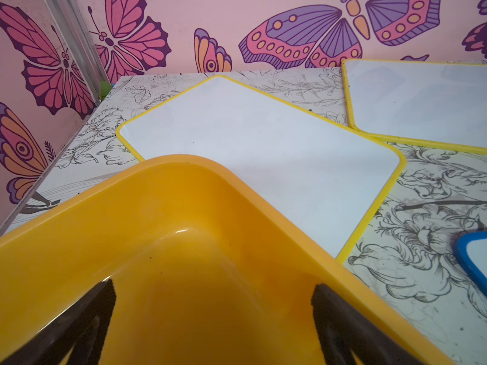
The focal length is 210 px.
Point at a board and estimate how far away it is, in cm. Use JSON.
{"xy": [324, 172], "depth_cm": 21.5}
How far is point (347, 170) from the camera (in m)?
0.214
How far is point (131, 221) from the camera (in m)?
0.156
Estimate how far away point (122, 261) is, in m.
0.165
